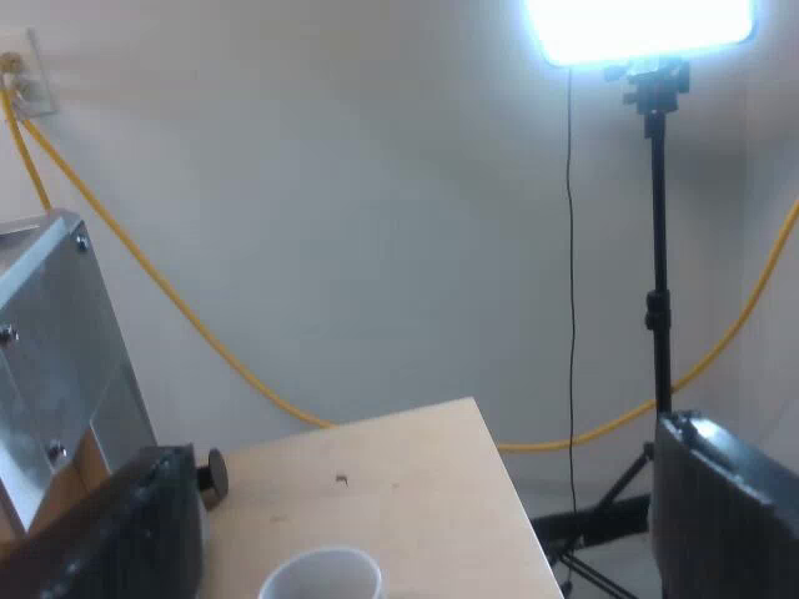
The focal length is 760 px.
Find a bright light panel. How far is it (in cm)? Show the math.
Pixel: (638, 28)
Edges: (533, 33), (749, 33)
Apparent span = 749 − 533 = 216 px
Real span ≈ 24.3 cm
Distance from the camera = focal length × real span / apparent span = 760 × 24.3 / 216 = 85.5 cm
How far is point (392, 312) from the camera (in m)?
1.332
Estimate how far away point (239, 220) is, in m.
1.234
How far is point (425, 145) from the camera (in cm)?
124.7
